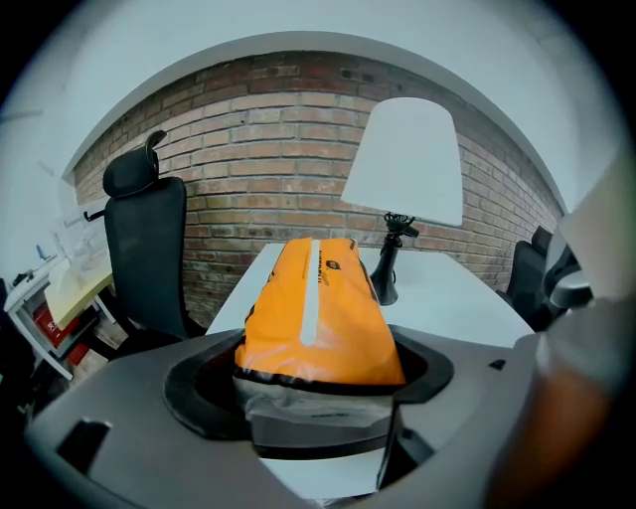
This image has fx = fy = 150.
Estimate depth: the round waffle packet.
not visible
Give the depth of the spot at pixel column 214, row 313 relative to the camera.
about 30.7 inches
